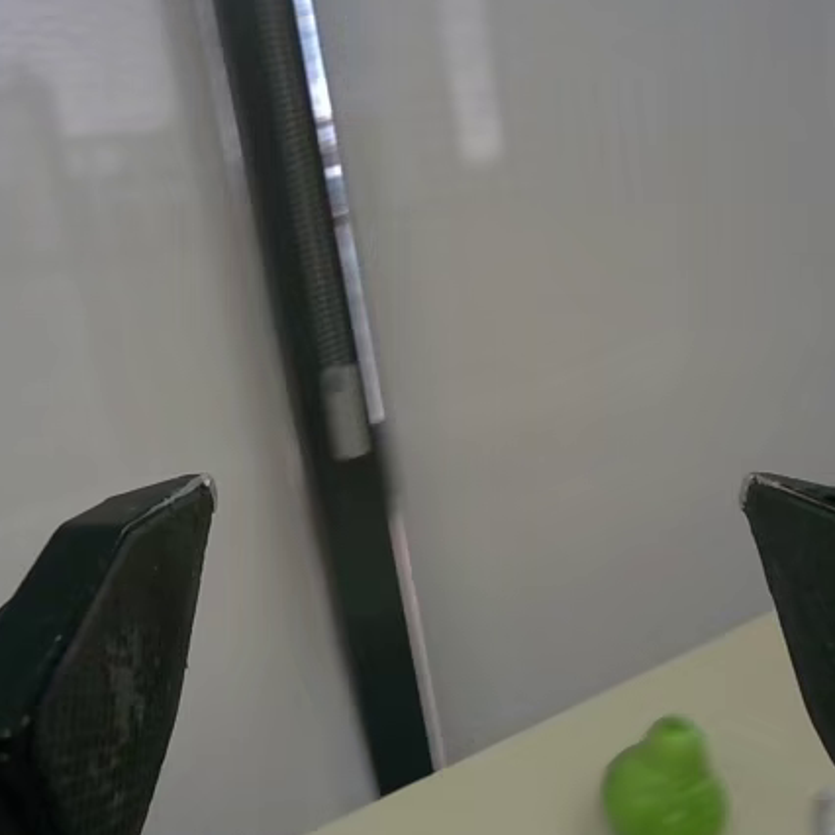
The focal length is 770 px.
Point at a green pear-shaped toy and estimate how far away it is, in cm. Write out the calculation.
Pixel: (667, 806)
Edge pixels: (608, 815), (715, 774)
Apparent size = sqrt((715 - 608)^2 + (815 - 774)^2) = 115 px
Actual size: about 6.9 cm
Distance = focal length * actual size / apparent size = 770 * 6.9 / 115 = 46.2 cm
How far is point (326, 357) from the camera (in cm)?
61.0
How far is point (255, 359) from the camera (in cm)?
61.2
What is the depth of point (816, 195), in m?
0.825
